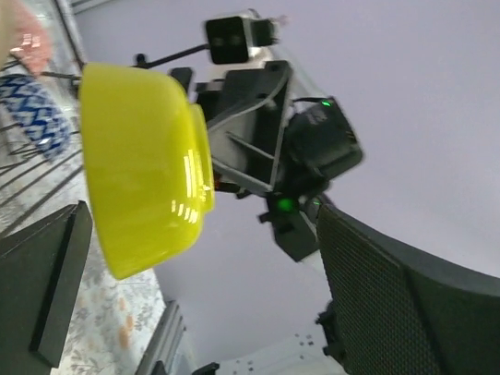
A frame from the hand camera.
> Getting the blue-and-white bowl located at (33, 111) to the yellow-green bowl located at (142, 129) means moving it which way on screen, right or left?
Right.
> Based on the photo, is the blue-and-white bowl located at (33, 111) narrow enough to grip with fingers that open to 0.07 m? Return a boolean.
True
> In this wrist-camera image, is the yellow-green bowl located at (142, 129) farther from the camera than the blue-and-white bowl located at (33, 111) or closer to it?
Closer.
